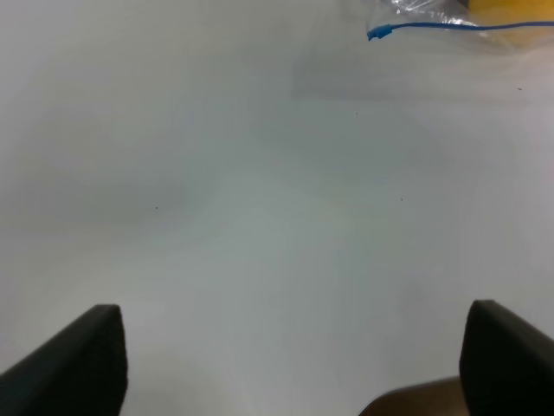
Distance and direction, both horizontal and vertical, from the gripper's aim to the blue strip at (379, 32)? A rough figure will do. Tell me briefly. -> 9 cm right and 4 cm up.
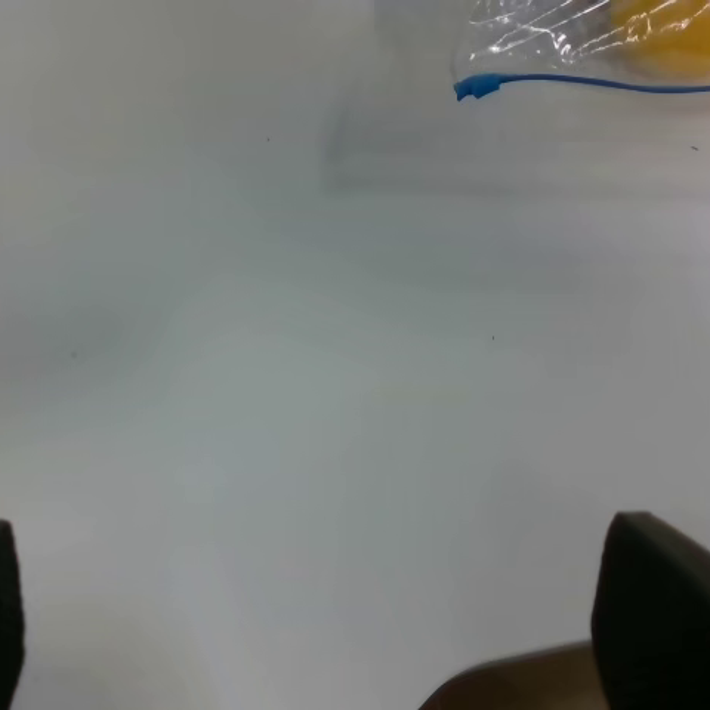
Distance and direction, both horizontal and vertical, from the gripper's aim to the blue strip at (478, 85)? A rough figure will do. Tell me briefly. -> 10 cm right and 2 cm up.
